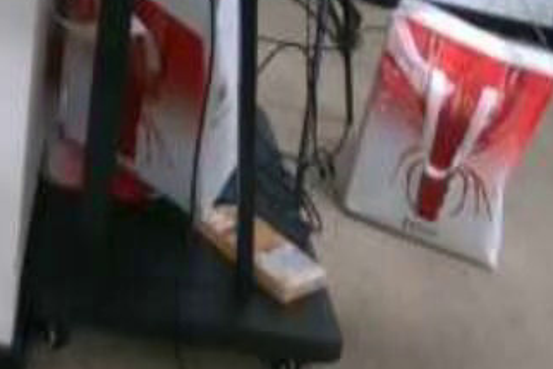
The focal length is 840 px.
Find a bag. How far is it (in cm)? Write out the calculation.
Position in the image: (459, 95)
Edges: (366, 104), (519, 156)
Span in the image = sqrt((519 - 366)^2 + (156 - 104)^2) = 162 px
True span: about 26.4 cm
Distance from the camera = focal length * true span / span in the image = 840 * 26.4 / 162 = 136.9 cm
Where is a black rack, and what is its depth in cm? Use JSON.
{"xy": [115, 266], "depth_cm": 108.8}
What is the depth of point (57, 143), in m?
1.163
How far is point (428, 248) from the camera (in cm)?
151.9
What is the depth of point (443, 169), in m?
1.445
